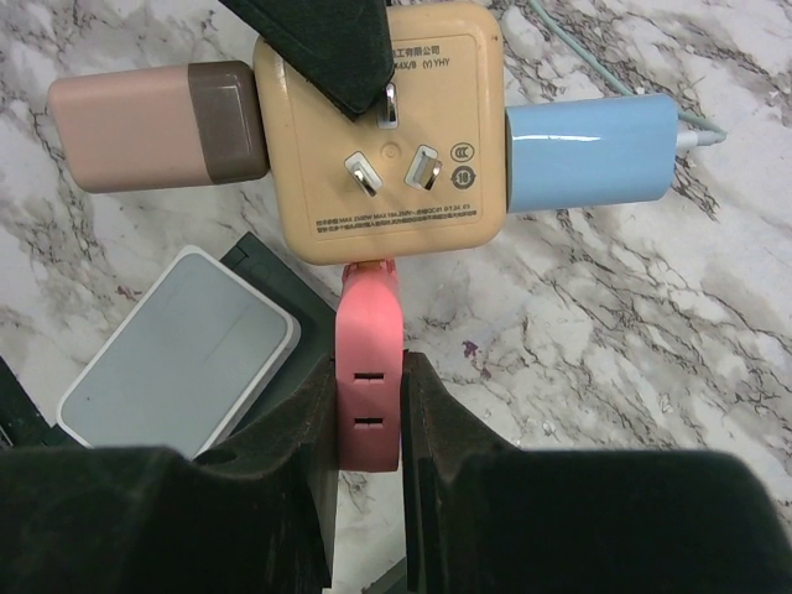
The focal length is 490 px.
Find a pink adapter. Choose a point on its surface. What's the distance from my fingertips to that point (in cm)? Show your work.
Where the fingertips would meet: pixel (380, 364), depth ≈ 14.9 cm
Pink adapter: pixel (369, 318), depth ≈ 11.5 cm
Forward = object depth - fingertip depth = 11.5 - 14.9 = -3.4 cm
Right of the fingertips ≈ -0.1 cm
Down from the fingertips ≈ -1.5 cm
Distance = sqrt(forward^2 + right^2 + down^2) = sqrt((-3.4)^2 + (-0.1)^2 + (-1.5)^2) = 3.7 cm
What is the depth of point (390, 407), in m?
0.119
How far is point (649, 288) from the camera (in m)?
0.284
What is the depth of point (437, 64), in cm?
10.7
